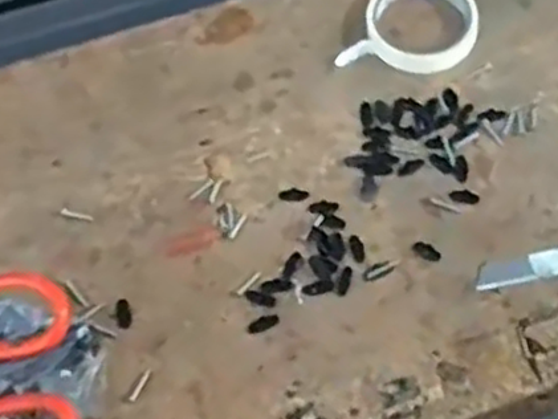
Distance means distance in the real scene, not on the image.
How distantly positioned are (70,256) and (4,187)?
0.289 ft

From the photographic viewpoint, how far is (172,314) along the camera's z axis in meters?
0.63

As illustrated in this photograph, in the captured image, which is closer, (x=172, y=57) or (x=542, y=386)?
(x=542, y=386)

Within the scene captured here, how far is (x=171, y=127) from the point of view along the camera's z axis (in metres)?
0.70

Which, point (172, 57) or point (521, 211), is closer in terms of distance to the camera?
point (521, 211)

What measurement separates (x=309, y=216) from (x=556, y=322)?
19.5 centimetres

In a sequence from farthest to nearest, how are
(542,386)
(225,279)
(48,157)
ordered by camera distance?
1. (48,157)
2. (225,279)
3. (542,386)

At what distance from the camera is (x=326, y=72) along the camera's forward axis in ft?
2.31

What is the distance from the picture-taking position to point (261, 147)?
682 millimetres

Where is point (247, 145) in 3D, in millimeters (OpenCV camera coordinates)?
(-25, -51, 684)

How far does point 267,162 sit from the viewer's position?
2.213ft

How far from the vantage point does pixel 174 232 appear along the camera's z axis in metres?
0.66

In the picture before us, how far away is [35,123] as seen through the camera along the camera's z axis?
72.0cm

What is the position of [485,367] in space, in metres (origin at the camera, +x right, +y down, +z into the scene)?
(0.142, 0.109, 0.582)

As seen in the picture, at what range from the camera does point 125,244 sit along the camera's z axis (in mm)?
656

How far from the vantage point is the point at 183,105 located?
27.72 inches

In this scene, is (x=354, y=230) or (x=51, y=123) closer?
(x=354, y=230)

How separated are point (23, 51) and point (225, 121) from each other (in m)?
0.21

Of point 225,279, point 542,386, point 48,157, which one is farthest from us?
point 48,157

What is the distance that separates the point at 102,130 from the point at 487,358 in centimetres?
35.2

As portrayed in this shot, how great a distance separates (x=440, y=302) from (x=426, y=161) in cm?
11.6

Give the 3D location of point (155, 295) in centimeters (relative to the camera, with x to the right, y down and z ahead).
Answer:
(-8.8, 6.2, 63.6)

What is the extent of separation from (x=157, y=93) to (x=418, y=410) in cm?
32.9
